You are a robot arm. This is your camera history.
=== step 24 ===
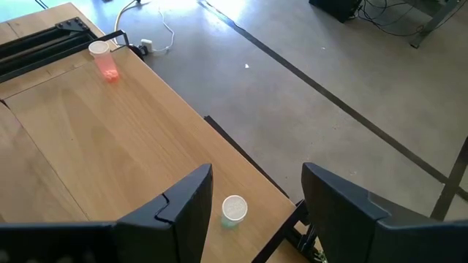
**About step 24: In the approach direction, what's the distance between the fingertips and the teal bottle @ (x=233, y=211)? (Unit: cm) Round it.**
10

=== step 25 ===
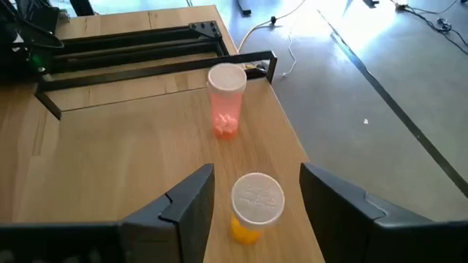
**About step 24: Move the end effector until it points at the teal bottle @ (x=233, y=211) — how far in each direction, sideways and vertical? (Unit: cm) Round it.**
left 2, down 11

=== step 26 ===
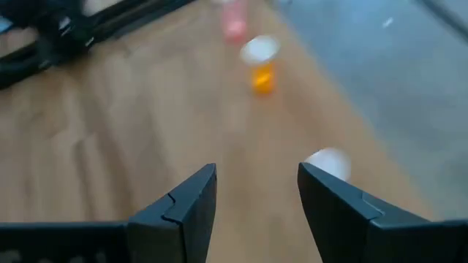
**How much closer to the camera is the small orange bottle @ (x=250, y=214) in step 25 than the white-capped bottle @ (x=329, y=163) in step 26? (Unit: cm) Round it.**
5

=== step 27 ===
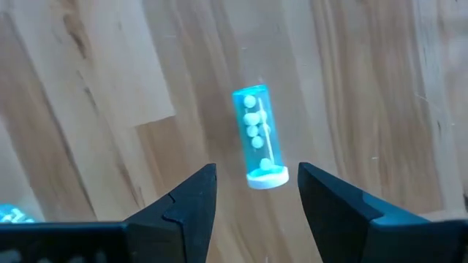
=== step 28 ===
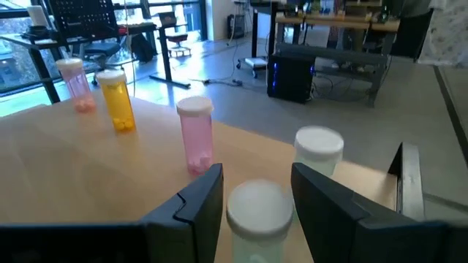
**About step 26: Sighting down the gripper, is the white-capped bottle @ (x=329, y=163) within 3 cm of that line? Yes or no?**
No

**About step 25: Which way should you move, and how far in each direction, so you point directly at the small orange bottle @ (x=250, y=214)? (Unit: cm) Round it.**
left 1, down 2

